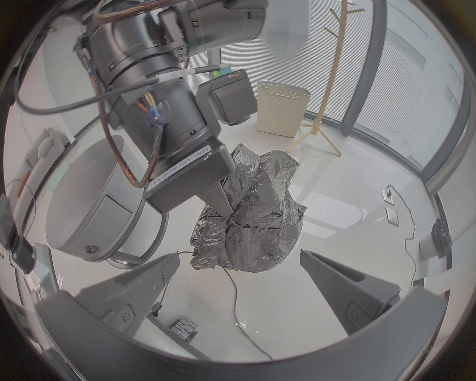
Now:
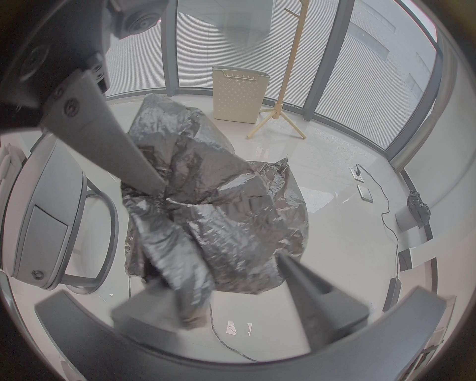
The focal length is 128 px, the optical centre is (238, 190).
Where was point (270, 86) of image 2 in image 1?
[311, 98]
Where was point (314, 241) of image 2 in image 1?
[334, 255]
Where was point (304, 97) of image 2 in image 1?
[344, 111]
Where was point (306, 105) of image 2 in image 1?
[345, 119]
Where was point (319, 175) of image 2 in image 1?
[350, 194]
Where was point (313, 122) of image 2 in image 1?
[351, 137]
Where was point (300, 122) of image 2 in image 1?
[338, 137]
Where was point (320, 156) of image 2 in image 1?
[353, 175]
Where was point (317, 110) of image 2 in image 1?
[355, 125]
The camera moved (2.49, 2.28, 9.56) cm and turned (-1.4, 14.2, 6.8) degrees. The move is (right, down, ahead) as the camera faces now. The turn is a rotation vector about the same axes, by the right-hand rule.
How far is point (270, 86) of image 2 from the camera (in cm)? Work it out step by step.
Match in image 1: (311, 98)
Lens distortion: too large to triangulate
Estimated depth ≈ 105.0 cm
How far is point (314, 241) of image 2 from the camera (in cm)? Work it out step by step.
Match in image 1: (334, 255)
Lens distortion: too large to triangulate
Estimated depth ≈ 45.1 cm
